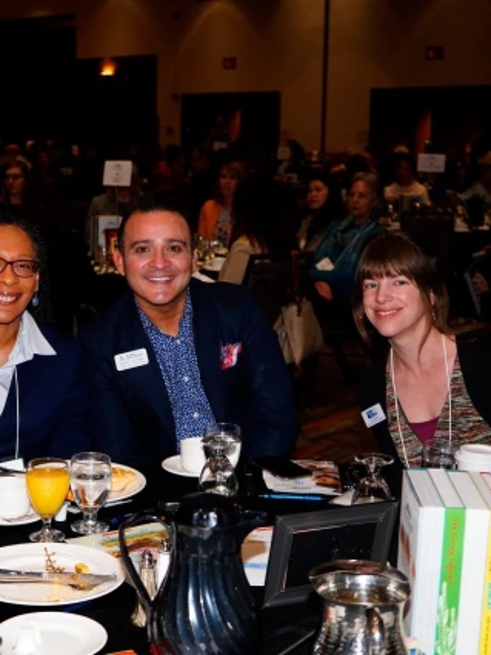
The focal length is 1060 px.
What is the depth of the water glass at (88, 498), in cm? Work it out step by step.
Edge pixels: (90, 451), (90, 534)
Real size: about 15.7 cm
Size in pixels = 534 - 451 = 83 px
Distance = focal length * real size / size in pixels = 1060 * 15.7 / 83 = 200.5 cm
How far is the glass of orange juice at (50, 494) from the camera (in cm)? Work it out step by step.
Edge pixels: (47, 457), (47, 542)
Real size: about 16.1 cm
Size in pixels = 542 - 457 = 85 px
Distance = focal length * real size / size in pixels = 1060 * 16.1 / 85 = 200.8 cm
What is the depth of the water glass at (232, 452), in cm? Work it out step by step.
Edge pixels: (236, 424), (236, 466)
Real size: about 9.0 cm
Size in pixels = 466 - 424 = 42 px
Distance = focal length * real size / size in pixels = 1060 * 9.0 / 42 = 227.1 cm
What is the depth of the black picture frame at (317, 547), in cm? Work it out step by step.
Edge pixels: (264, 606), (396, 503)
Real size: about 24.8 cm
Size in pixels = sqrt((396 - 264)^2 + (606 - 503)^2) = 167 px
Distance = focal length * real size / size in pixels = 1060 * 24.8 / 167 = 157.4 cm
